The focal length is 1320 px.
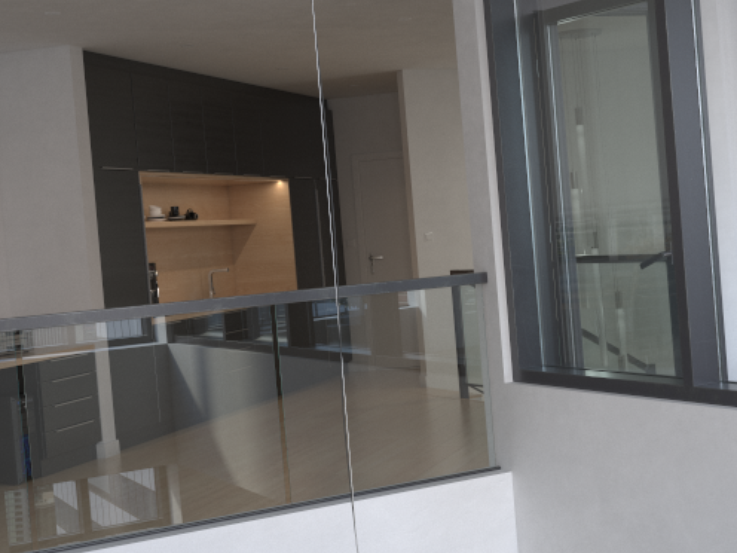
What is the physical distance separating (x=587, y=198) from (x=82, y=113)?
14.7 ft

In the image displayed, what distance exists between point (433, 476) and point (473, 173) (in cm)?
137

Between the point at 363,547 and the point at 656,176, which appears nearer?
the point at 656,176

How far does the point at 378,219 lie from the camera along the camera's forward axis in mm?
12979

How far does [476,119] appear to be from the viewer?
591 centimetres

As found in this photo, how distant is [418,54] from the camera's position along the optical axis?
405 inches

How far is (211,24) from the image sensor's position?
27.4 ft

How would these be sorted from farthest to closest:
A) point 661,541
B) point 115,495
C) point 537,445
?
1. point 537,445
2. point 115,495
3. point 661,541

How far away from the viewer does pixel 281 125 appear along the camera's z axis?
1190cm

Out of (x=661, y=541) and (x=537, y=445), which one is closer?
(x=661, y=541)

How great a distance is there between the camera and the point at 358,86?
12203 millimetres

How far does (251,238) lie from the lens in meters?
12.1

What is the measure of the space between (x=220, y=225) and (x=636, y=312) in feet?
22.2

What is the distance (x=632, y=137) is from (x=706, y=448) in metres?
1.29

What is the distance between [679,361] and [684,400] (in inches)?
9.6

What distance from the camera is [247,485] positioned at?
18.0 ft

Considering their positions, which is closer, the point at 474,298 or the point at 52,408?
the point at 52,408

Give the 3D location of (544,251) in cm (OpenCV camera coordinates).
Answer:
(78, -11, 579)

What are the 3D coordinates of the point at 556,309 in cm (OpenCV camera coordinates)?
(83, 15, 574)

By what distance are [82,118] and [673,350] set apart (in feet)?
16.7

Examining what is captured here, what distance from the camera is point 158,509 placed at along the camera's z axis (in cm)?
532

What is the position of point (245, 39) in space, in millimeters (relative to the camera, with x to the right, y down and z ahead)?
(-819, -1600, 9010)

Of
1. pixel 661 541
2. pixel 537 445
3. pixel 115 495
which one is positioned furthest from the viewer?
pixel 537 445
